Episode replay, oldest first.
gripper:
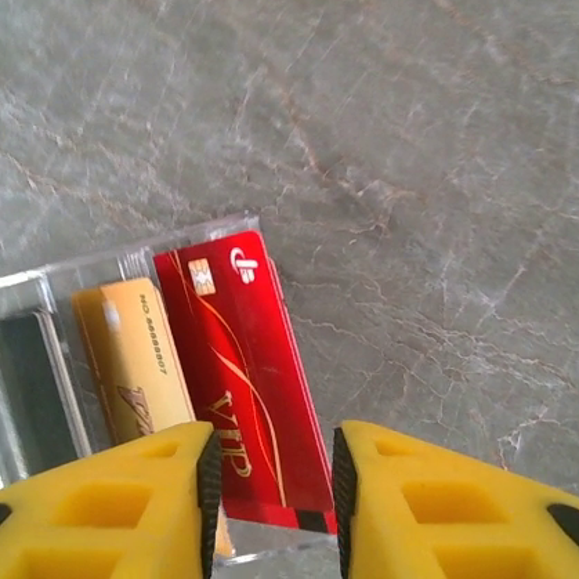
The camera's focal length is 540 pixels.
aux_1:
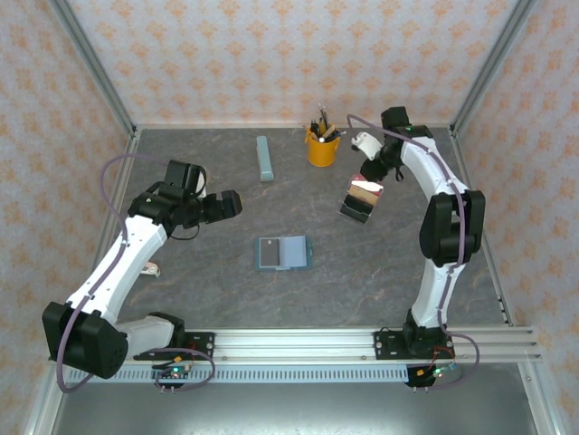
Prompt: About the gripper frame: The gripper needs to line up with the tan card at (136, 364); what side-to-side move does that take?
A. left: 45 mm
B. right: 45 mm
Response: A

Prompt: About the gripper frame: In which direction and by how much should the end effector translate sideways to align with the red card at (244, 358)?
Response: Left: 10 mm.

